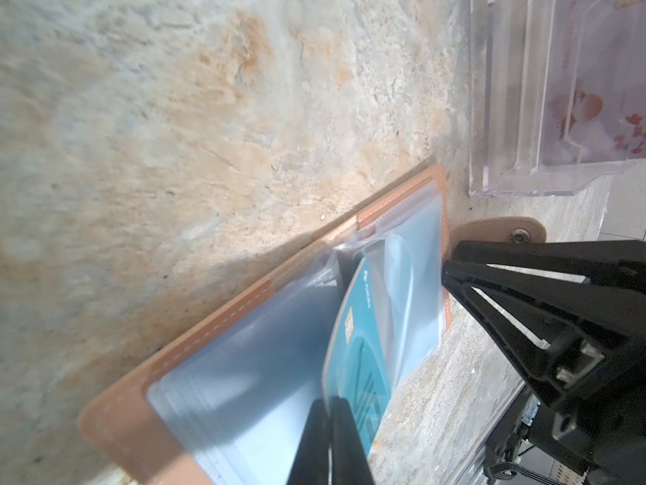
Sideways distance, fingertips to the teal VIP credit card located at (357, 344)?

The left/right displacement of the teal VIP credit card located at (357, 344) relative to the tool tip is 1.1 centimetres to the right.

How far across, left or right, is the pale picture card located at (645, 82) from the jaws?

The off-center distance of the pale picture card located at (645, 82) from the gripper centerline is 15.6 centimetres to the right.

With 20 centimetres more along my pointing direction, would I still be short of the pale picture card located at (645, 82)?

No.

How far is the teal VIP credit card located at (357, 344) beyond where the jaws currently end, along the gripper axis?

The forward offset of the teal VIP credit card located at (357, 344) from the gripper's fingertips along the approach axis is 2.1 centimetres.

The teal VIP credit card located at (357, 344) relative to the end effector axis, up/down, as seen from the wrist camera?

Looking through the wrist camera, the vertical separation between the gripper's forward line and the teal VIP credit card located at (357, 344) is 0.6 centimetres up.

For the gripper to line up with the pale picture card located at (645, 82), what vertical move in the tool frame is needed?

In the tool frame, the up-or-down offset from the tool line to the pale picture card located at (645, 82) is 9.0 centimetres up.

